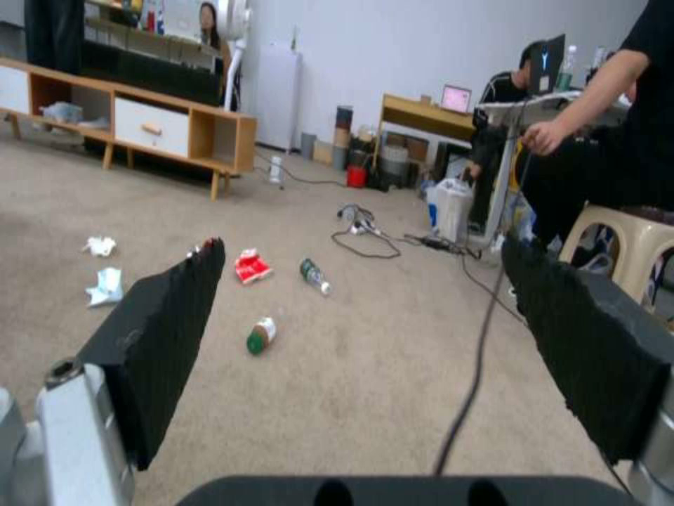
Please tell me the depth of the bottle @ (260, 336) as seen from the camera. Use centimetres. about 89.4 centimetres
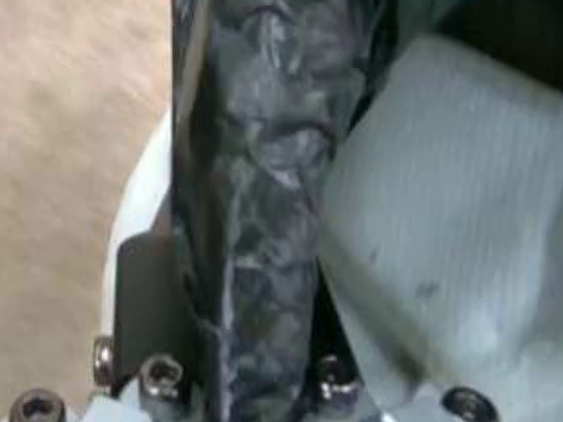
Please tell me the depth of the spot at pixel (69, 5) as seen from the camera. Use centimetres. about 47.0 centimetres
